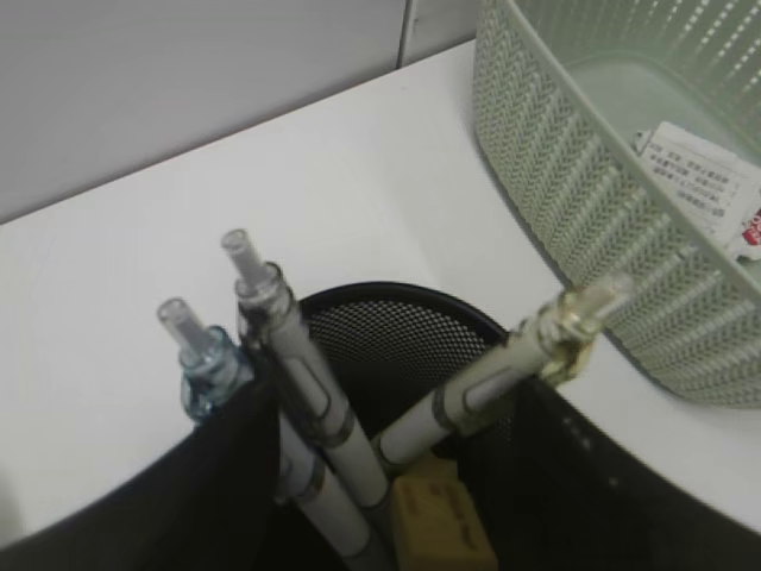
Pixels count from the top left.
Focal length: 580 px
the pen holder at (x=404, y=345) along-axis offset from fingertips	4.3 cm
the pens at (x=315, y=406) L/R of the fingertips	Left
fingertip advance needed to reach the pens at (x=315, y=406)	1.8 cm
